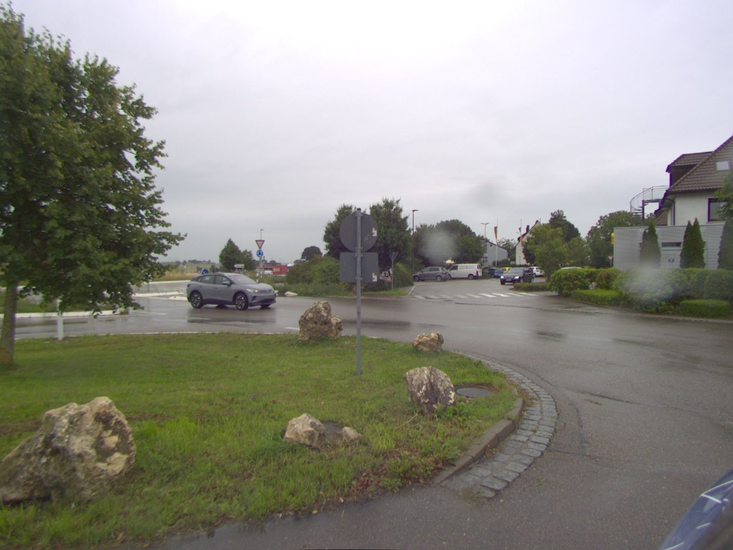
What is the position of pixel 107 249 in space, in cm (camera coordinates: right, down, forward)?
(-473, -45, 814)

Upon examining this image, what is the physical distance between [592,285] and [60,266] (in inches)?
974

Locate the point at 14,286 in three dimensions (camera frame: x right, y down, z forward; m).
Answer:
(-5.25, 0.16, 6.61)

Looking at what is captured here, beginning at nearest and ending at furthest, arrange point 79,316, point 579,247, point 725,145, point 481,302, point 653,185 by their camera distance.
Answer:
1. point 79,316
2. point 481,302
3. point 725,145
4. point 653,185
5. point 579,247

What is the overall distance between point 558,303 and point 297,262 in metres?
26.0

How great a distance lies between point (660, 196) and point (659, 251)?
1339 centimetres

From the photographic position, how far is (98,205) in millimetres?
7902

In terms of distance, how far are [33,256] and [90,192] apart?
4.46 feet

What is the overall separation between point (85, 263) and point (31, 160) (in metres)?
2.42

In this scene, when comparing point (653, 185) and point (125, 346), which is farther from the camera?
point (653, 185)

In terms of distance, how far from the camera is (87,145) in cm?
777

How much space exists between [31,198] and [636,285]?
1988 cm

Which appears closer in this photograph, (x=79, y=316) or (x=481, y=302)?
(x=79, y=316)

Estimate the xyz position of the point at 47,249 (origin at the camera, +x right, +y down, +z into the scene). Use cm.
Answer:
(-506, -39, 704)

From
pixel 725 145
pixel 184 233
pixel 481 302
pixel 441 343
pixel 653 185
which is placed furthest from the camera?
pixel 653 185

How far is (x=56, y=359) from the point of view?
27.6ft

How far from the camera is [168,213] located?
8.70 metres

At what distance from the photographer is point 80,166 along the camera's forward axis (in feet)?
22.5

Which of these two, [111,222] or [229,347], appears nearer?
[111,222]

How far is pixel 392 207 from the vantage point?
32973 millimetres

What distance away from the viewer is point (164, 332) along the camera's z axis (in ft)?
41.3

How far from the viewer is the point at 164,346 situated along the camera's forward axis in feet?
34.9

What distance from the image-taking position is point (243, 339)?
11217mm
